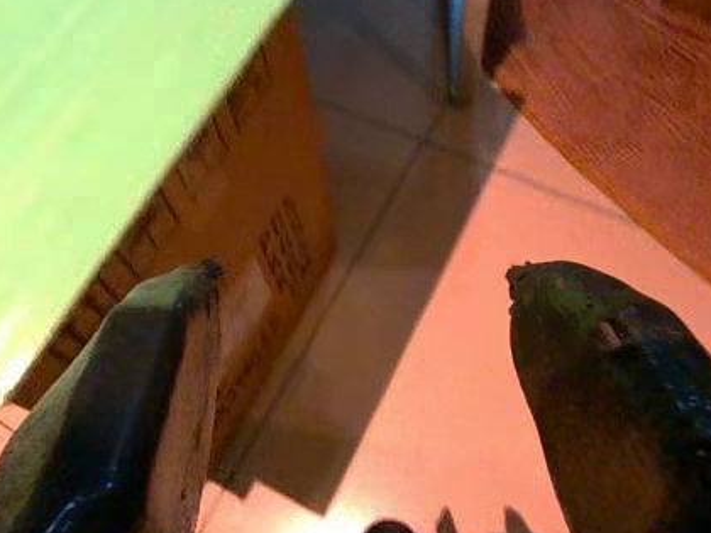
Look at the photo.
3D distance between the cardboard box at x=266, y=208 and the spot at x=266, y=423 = 29 cm
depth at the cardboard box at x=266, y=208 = 58 cm
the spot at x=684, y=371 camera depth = 7 cm
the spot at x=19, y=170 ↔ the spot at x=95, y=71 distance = 5 cm
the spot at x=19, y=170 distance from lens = 23 cm
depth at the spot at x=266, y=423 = 76 cm
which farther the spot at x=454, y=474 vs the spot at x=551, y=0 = the spot at x=551, y=0
